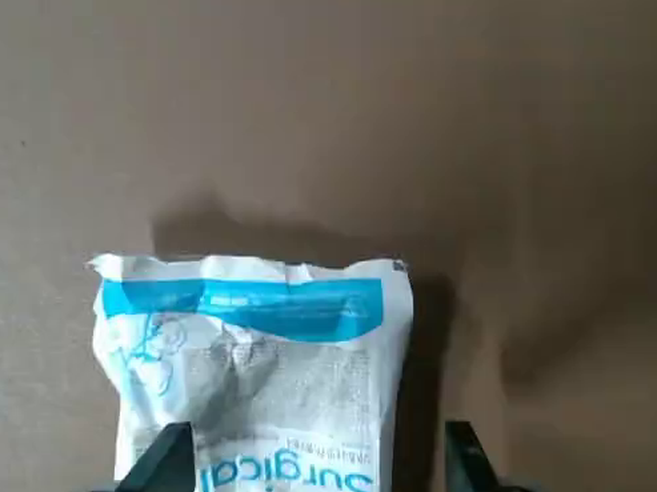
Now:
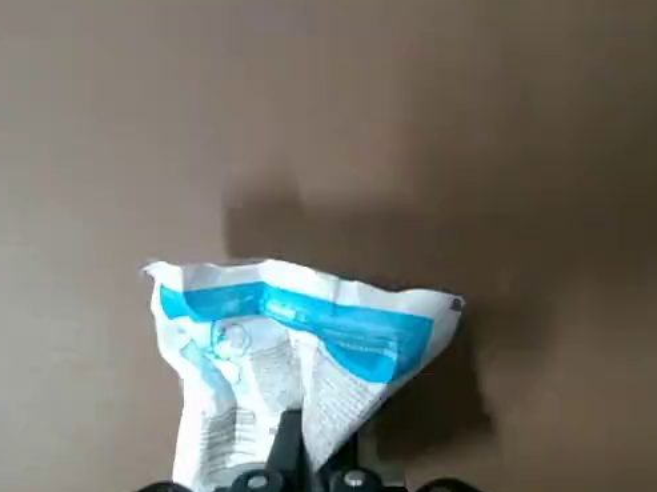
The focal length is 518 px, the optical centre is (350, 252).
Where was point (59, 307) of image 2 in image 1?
out of view
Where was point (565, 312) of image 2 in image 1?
hidden
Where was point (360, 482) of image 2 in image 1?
on the gripper
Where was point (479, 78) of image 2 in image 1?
[251, 84]
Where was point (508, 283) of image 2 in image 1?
hidden
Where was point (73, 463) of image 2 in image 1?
out of view
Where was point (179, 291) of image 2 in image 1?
moved
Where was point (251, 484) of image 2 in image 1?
on the gripper
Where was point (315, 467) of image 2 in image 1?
moved
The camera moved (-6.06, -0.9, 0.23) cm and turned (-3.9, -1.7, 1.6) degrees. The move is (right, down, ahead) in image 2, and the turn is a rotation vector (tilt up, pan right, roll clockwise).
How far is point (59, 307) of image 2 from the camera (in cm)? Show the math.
In image 1: out of view, so can't triangulate
Depth by eye: about 17.4 cm
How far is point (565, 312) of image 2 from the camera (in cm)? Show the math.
In image 1: hidden, so can't triangulate
Depth by eye: about 16.4 cm
